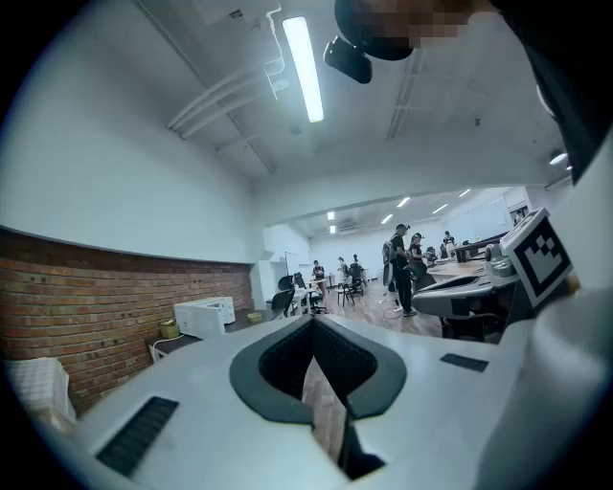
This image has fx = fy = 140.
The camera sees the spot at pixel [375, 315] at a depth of 2.62 metres.
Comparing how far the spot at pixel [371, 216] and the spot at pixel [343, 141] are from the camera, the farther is the spot at pixel [371, 216].
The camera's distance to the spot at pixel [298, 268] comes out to 4.37 metres.
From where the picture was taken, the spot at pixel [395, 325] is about 1.97 metres away.
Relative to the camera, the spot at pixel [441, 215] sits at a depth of 4.10 metres.
